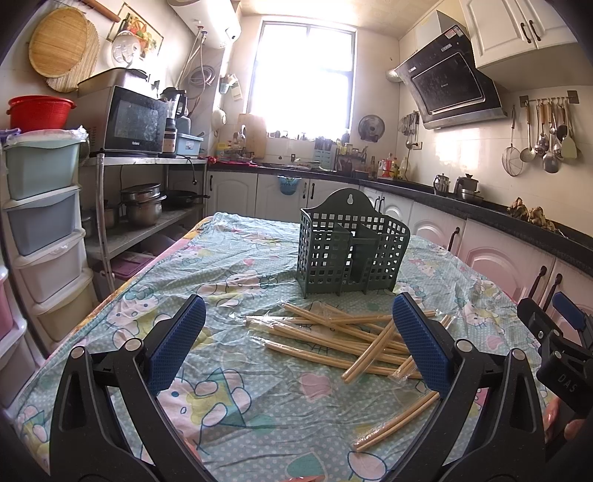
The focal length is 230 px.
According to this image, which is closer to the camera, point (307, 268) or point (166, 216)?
point (307, 268)

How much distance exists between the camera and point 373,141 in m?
2.193

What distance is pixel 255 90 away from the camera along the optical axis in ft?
6.863

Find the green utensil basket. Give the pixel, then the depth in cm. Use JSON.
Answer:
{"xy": [350, 246], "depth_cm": 34.9}

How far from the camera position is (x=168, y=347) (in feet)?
0.227

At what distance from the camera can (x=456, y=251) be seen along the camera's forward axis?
0.677 metres

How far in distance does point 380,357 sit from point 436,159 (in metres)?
1.852

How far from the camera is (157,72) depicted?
112.0cm

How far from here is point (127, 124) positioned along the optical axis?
0.650 metres

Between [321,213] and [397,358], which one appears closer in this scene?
[397,358]

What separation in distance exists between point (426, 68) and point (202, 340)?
73.45 inches

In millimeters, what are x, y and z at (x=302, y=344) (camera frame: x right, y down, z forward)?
(7, 124, 241)

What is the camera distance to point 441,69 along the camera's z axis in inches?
37.87

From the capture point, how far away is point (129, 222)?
95.6 cm

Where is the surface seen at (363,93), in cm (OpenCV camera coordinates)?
(73.4, -156.0, 207.6)

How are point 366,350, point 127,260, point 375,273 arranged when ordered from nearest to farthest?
1. point 366,350
2. point 375,273
3. point 127,260

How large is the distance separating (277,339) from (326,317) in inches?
2.93

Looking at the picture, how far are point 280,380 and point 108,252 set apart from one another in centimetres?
83.9
